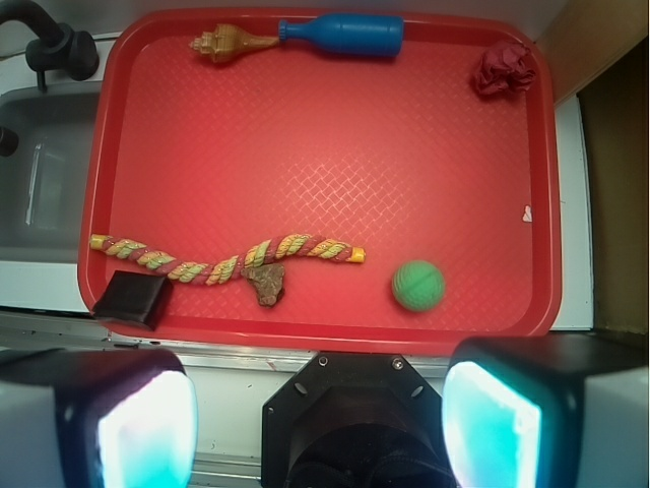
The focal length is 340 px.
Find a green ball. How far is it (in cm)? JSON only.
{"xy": [418, 286], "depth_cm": 25.9}
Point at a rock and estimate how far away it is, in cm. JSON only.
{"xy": [266, 286], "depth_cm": 26.6}
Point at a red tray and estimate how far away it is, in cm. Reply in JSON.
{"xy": [306, 153], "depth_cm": 30.1}
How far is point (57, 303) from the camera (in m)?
0.30
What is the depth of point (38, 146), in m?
0.31
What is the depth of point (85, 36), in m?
0.30
